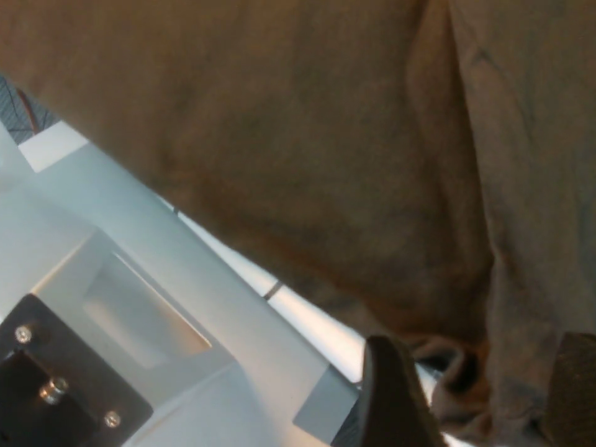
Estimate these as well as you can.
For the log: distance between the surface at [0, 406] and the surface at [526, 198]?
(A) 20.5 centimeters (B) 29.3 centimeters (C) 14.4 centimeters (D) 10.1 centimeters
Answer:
(A)
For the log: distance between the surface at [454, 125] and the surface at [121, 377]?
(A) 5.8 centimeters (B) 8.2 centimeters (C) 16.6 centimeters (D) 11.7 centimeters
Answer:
(C)
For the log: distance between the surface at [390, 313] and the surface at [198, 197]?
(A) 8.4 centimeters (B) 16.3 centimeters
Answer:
(A)
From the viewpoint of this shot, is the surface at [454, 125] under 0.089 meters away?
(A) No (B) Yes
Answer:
(A)
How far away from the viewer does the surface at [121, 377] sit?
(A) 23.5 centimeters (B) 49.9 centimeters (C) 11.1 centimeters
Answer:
(A)
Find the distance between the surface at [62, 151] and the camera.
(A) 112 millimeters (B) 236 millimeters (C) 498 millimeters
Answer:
(C)
